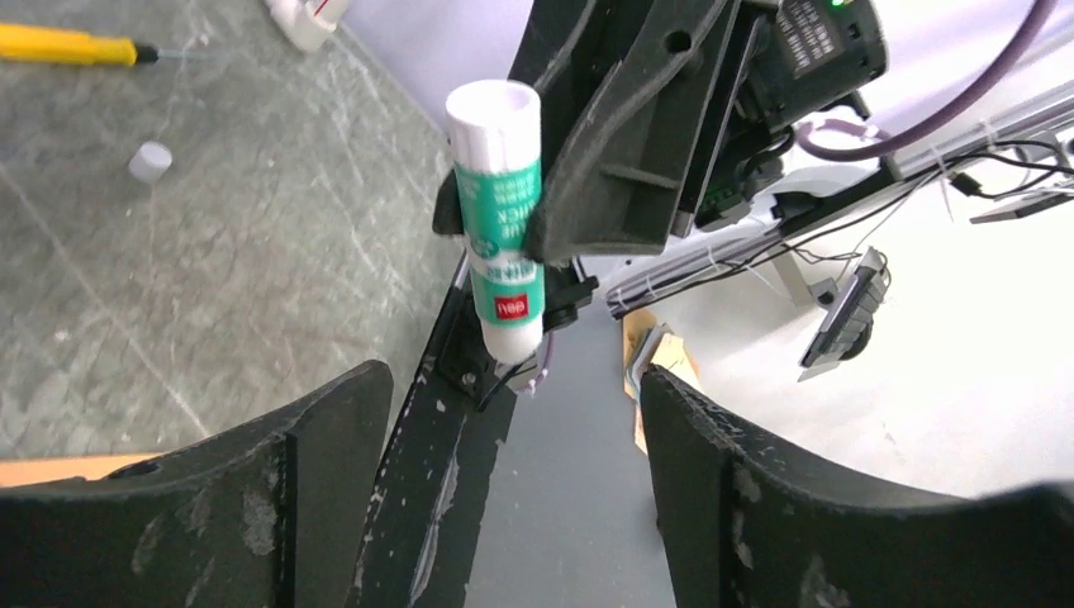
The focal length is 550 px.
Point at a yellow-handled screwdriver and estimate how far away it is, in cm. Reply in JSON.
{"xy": [32, 43], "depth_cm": 35.1}
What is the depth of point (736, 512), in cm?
7.7
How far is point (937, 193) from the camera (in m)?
0.687
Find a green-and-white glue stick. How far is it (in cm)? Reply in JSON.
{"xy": [494, 107], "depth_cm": 10.8}
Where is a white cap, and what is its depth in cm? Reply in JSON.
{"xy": [151, 161], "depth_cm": 37.5}
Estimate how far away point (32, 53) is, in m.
0.354
